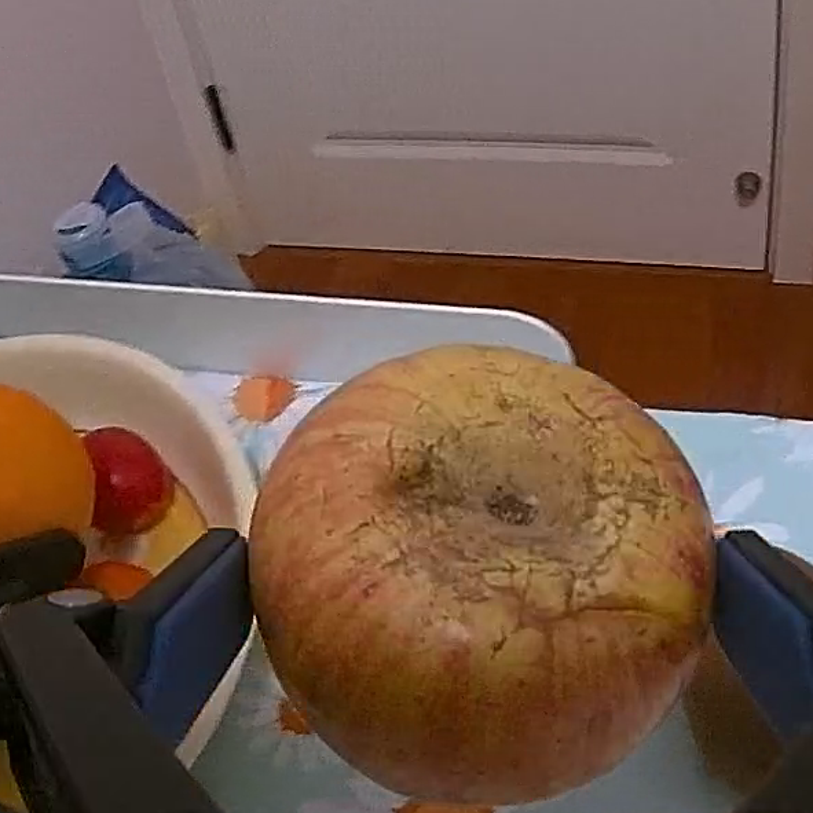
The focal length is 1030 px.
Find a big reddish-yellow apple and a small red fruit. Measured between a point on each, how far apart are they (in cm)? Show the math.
Big reddish-yellow apple: at (479, 548), depth ≈ 11.6 cm
Small red fruit: at (135, 486), depth ≈ 28.4 cm
Gap in the image plane ≈ 10.2 cm
Depth gap = 28.4 - 11.6 = 16.8 cm
Distance = √(gap in the image plane² + depth gap²) = √(10.2² + 16.8²) = 19.7 cm
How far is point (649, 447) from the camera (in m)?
0.131
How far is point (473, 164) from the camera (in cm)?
138.1
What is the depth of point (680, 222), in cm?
137.7
